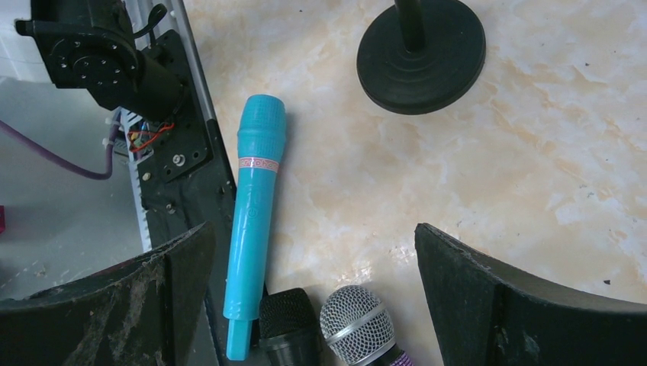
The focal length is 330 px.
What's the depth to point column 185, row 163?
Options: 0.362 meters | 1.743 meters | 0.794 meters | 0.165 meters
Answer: 0.362 meters
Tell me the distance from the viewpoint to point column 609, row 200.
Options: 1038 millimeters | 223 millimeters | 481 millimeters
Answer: 223 millimeters
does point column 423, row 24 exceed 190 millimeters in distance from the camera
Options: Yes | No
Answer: Yes
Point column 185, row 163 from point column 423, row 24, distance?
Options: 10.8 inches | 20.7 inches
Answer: 10.8 inches
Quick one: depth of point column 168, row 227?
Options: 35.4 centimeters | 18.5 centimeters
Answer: 35.4 centimeters
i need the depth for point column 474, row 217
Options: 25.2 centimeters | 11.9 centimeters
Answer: 25.2 centimeters
